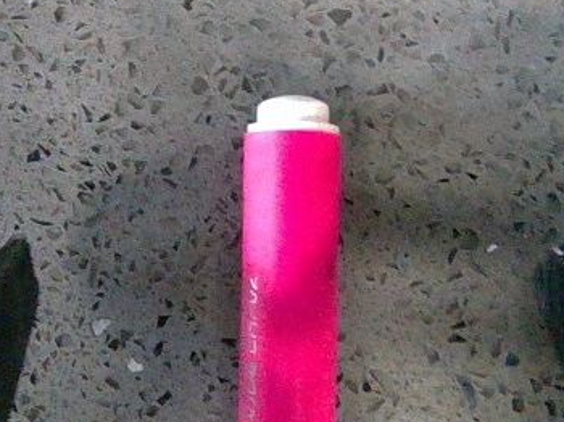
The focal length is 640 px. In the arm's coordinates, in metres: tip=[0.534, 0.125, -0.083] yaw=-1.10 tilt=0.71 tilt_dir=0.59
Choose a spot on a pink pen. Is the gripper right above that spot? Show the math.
Pink pen: pixel (292, 287)
Going straight down, the gripper lands at: (275, 261)
Gap right in the image ≈ 0.003 m
Gap up in the image ≈ -0.004 m
Image right, in the arm's axes = (cos(yaw), sin(yaw)) = (cos(-1.10), sin(-1.10)) = (0.454, -0.891)
Image up, in the arm's axes = (-sin(yaw), cos(yaw)) = (0.891, 0.454)
Move = gap right × image right + gap up × image up = 0.003 × (0.454, -0.891) + (-0.004) × (0.891, 0.454) = (-0.002, -0.004) m
Target = tip + move = (0.534, 0.125) + (-0.002, -0.004) = (0.532, 0.121) m
Length of the move = √((-0.002)² + (-0.004)²) = 0.004 m
Lined up (within 0.02 m)? 0.004 < 0.02, so yes
